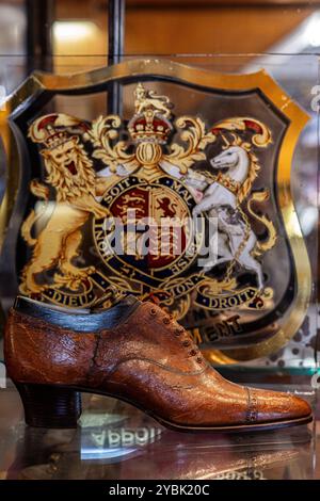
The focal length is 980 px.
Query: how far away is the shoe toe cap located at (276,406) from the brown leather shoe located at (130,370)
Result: 12.7 cm
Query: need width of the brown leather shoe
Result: 8.4 cm
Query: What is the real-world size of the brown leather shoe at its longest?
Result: 26.4 cm
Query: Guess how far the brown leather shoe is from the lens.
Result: 82.3 cm
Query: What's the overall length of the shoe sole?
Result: 24.6 cm
